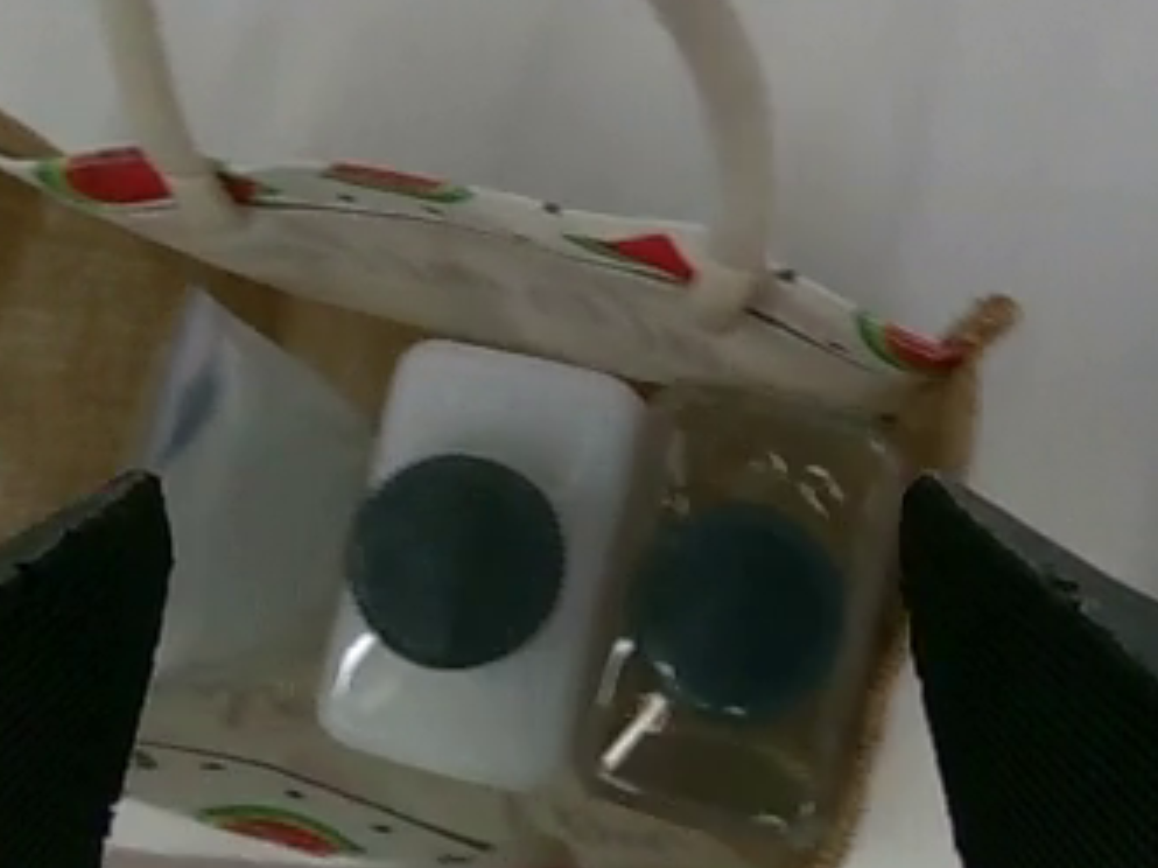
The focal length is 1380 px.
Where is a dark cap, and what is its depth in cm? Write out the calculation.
Location: (460, 540)
Opposite edges: (348, 561), (561, 561)
Apparent span = 561 − 348 = 213 px
True span ≈ 3.6 cm
Distance from the camera = focal length × true span / apparent span = 1380 × 3.6 / 213 = 23.3 cm
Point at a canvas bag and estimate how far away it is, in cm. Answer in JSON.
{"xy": [54, 278], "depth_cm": 31.4}
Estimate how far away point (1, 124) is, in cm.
27.7
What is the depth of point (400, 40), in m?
0.433
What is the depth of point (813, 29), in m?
0.410
